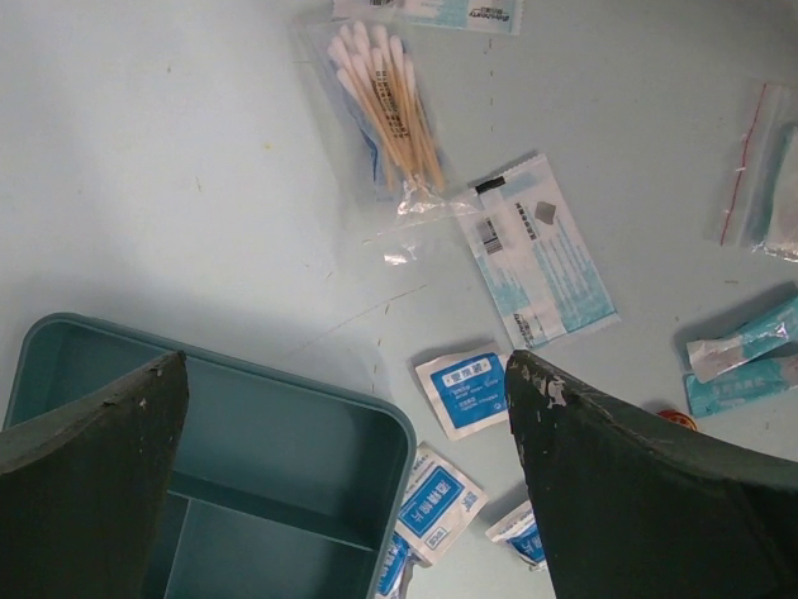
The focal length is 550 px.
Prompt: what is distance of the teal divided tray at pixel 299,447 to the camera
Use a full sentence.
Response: Relative to the camera, the teal divided tray sits at a depth of 0.310 m.

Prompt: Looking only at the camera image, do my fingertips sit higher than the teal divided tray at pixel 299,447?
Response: Yes.

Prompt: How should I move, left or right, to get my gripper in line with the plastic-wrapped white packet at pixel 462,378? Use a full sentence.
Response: The side of the gripper that the plastic-wrapped white packet at pixel 462,378 is on is the right.

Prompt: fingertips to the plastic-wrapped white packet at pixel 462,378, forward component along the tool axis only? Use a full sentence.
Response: Only counting the approach direction, the plastic-wrapped white packet at pixel 462,378 is forward of the fingertip plane by 0.080 m.

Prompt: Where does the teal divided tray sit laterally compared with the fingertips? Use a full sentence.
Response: The left/right gap between the gripper fingers and the teal divided tray measures 0.027 m to the left.

